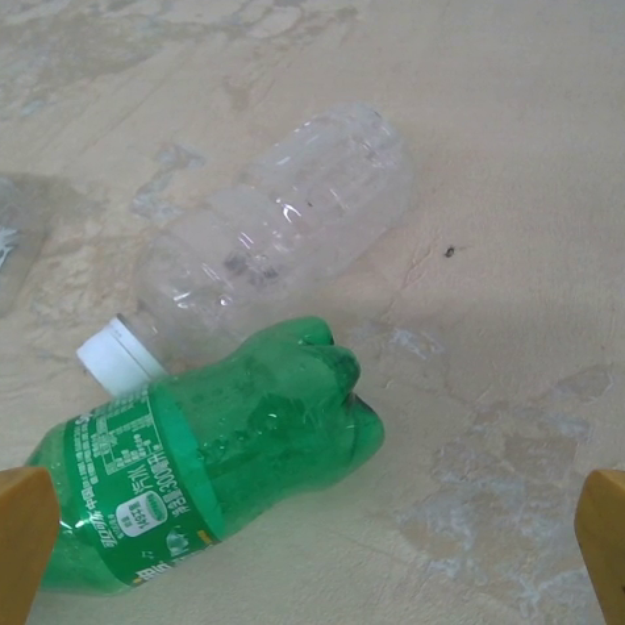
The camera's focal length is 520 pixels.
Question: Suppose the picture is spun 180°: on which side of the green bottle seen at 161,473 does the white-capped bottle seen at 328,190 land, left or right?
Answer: left

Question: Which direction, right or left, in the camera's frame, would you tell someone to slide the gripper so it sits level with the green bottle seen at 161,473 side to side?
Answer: left

